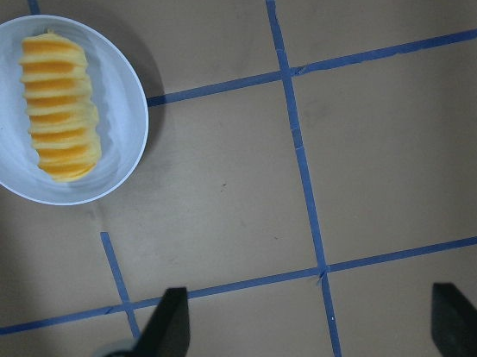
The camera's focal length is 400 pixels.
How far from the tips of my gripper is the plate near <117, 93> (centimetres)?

35.5 centimetres

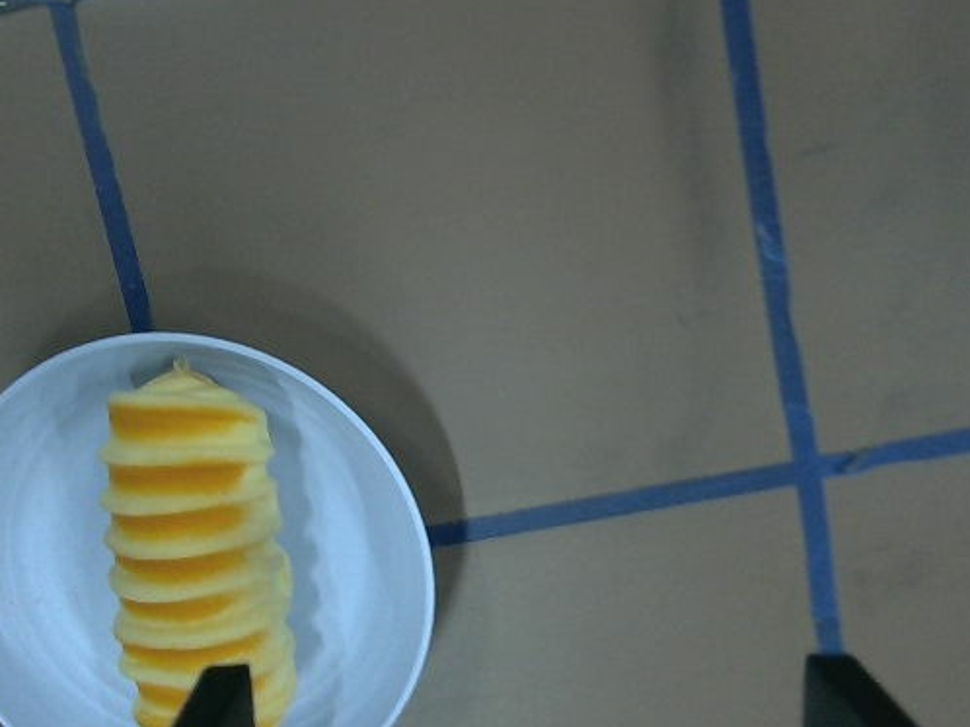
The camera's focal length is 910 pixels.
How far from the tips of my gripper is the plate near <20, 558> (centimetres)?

29.1 centimetres

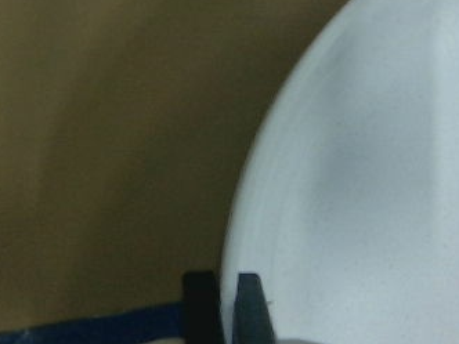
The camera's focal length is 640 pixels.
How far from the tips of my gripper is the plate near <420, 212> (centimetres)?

7.7 centimetres

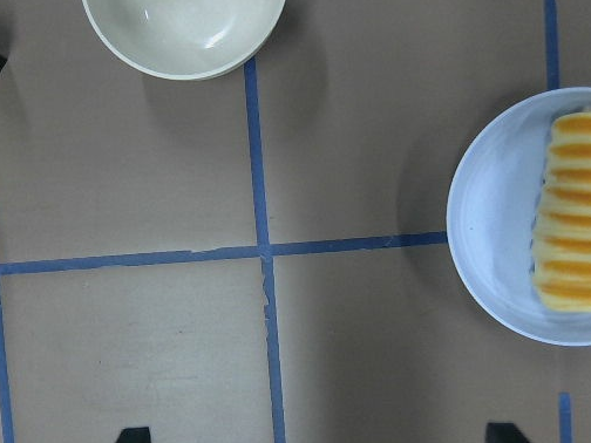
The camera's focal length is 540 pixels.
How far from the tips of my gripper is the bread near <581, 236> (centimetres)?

32.8 centimetres

